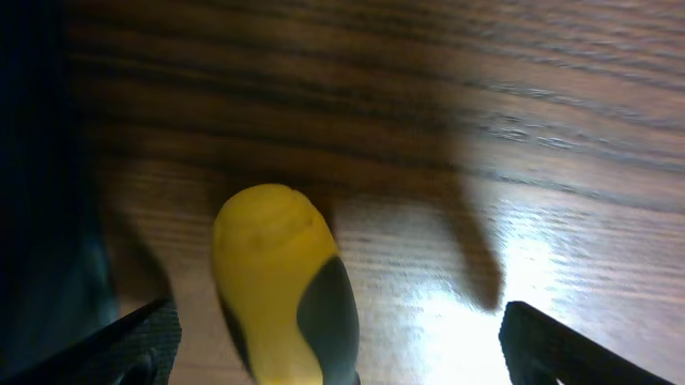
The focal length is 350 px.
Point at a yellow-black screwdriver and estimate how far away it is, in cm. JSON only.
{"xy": [286, 297], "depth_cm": 6.6}
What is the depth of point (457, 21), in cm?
7.6
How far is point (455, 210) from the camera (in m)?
0.092
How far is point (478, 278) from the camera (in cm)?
10.0
